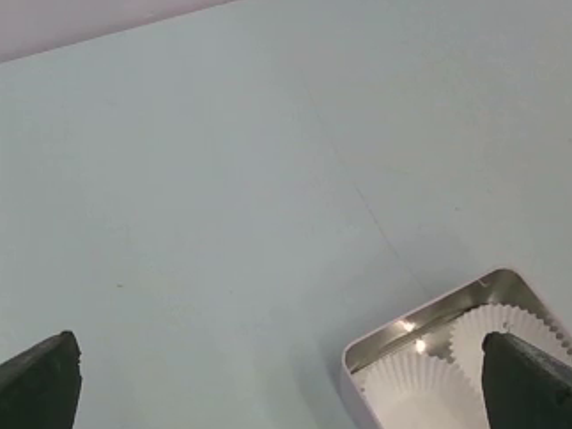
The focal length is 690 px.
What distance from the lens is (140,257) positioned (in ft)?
1.49

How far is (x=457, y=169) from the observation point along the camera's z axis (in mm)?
481

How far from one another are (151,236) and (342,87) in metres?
0.18

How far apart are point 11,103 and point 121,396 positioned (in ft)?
0.86

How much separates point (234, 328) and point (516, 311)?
0.17m

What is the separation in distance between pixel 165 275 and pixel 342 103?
18.6 cm

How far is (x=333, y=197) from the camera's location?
47.2 cm

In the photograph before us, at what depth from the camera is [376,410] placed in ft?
1.23

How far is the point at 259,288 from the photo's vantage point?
1.432 ft

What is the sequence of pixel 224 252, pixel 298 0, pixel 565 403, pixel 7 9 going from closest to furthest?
pixel 565 403 → pixel 224 252 → pixel 7 9 → pixel 298 0

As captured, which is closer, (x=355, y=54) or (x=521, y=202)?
(x=521, y=202)

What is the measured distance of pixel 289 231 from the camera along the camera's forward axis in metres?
0.46

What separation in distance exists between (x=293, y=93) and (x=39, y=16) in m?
0.21

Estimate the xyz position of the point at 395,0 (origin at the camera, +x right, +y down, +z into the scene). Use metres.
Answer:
(0.090, -0.174, 0.582)

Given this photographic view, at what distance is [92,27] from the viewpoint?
0.58 m

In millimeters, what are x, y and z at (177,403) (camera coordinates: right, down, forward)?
(-63, 110, 396)

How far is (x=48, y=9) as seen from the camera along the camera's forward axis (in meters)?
0.55

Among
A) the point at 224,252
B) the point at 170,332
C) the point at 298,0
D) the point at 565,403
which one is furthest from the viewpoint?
the point at 298,0

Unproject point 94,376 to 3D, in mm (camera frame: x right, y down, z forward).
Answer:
(-115, 97, 408)

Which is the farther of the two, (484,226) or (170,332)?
(484,226)

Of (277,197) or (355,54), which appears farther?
(355,54)

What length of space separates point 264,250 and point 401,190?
10.2 cm

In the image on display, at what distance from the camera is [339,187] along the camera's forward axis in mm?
477
